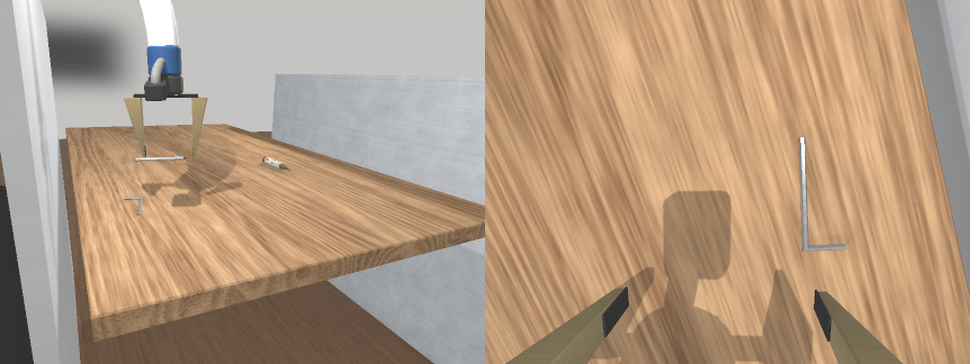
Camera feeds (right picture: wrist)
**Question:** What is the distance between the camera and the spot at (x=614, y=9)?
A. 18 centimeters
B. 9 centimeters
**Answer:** A

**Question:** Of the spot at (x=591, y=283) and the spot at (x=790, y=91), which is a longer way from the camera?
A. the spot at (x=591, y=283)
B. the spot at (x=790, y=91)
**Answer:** A

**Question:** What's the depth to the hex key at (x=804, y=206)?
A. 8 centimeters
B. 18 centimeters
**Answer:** B

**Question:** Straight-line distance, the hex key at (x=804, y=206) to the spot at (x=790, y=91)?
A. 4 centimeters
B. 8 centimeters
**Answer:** B

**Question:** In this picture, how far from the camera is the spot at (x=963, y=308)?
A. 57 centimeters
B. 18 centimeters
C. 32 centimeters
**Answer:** B

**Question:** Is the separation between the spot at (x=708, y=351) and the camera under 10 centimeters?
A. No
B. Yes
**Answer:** A

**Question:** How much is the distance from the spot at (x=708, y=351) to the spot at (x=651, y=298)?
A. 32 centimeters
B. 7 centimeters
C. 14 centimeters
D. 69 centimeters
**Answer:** B

